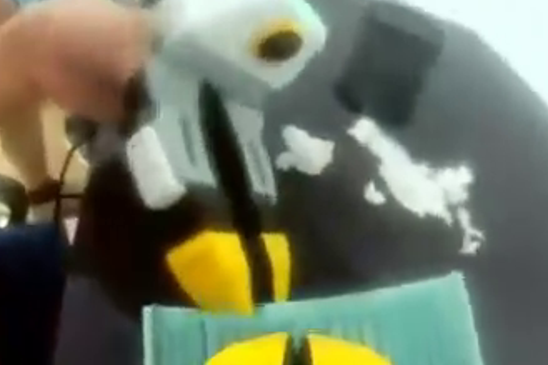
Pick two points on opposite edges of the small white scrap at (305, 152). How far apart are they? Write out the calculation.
Actual size ≈ 3.5 cm
Edge pixels: (287, 148), (332, 158)
Apparent size = √((332 − 287)² + (158 − 148)²) = 46 px
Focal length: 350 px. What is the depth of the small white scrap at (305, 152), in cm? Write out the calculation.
Distance = focal length × actual size / apparent size = 350 × 3.5 / 46 = 26.6 cm
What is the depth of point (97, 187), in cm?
21.7
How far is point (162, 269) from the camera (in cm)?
19.0
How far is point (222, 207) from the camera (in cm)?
14.9
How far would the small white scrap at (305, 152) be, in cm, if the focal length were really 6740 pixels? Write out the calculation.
Distance = focal length × actual size / apparent size = 6740 × 3.5 / 46 = 512.8 cm
